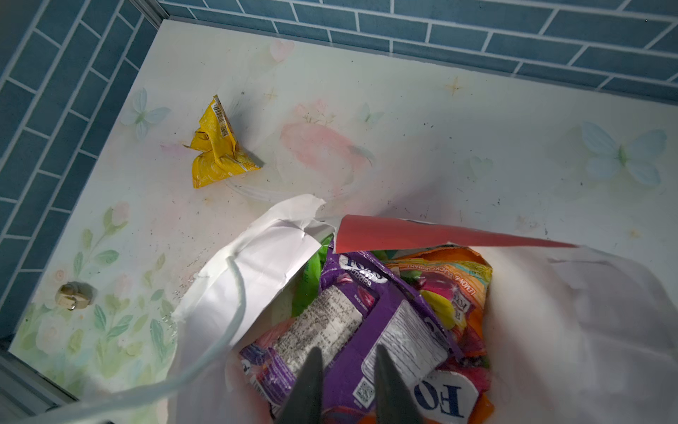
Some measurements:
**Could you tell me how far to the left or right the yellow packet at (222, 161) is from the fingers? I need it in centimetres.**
19.0 cm left

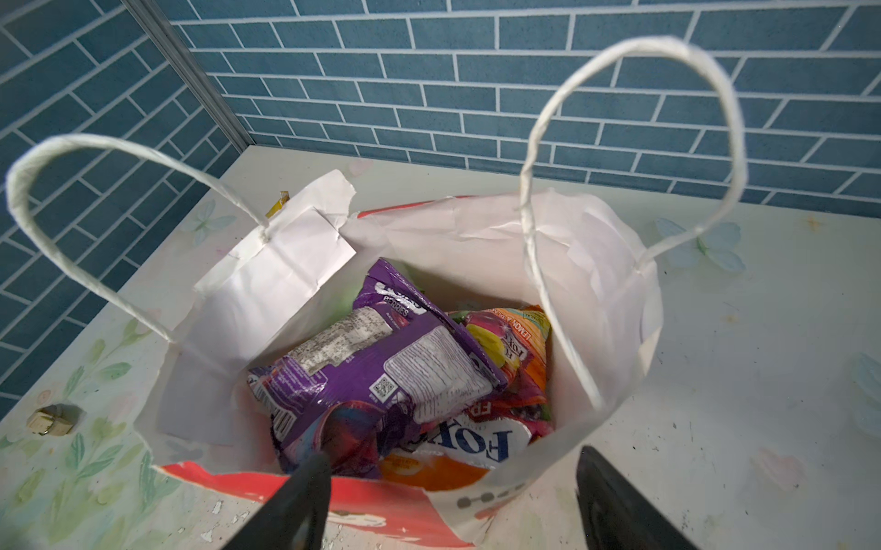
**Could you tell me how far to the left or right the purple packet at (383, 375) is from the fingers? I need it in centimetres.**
3.5 cm left

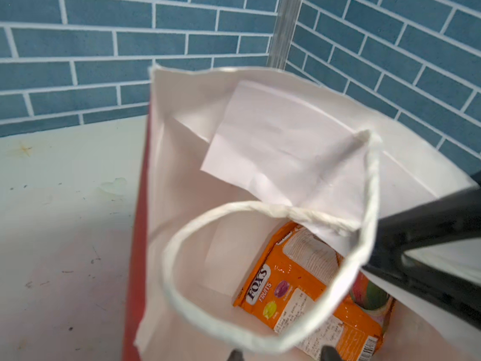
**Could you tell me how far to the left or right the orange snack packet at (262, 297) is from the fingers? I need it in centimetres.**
1.6 cm left

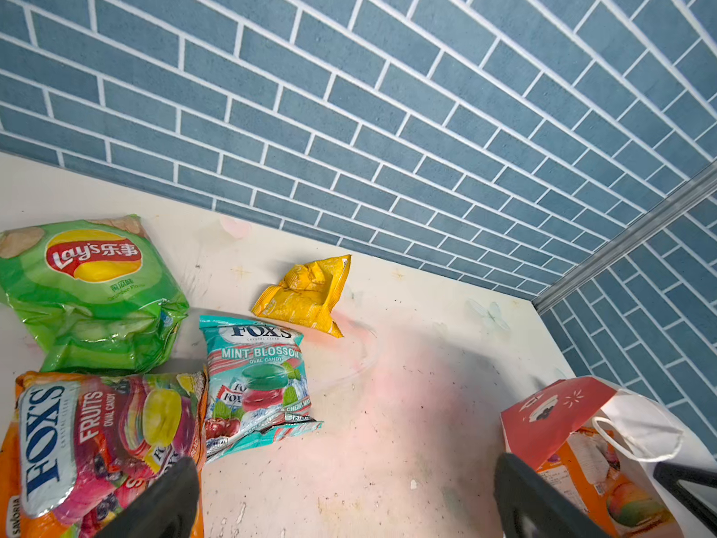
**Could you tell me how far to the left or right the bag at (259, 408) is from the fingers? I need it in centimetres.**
8.4 cm left

